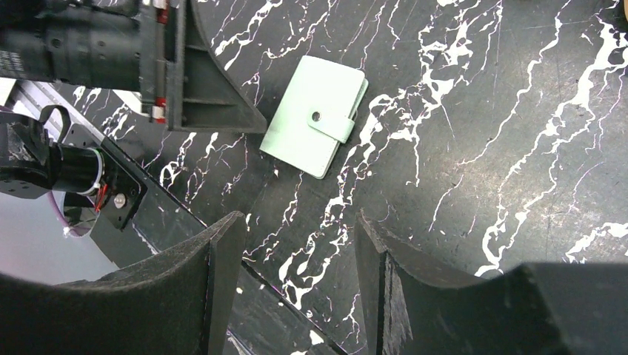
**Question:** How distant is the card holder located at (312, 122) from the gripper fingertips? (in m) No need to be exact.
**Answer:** Estimated at 0.17 meters.

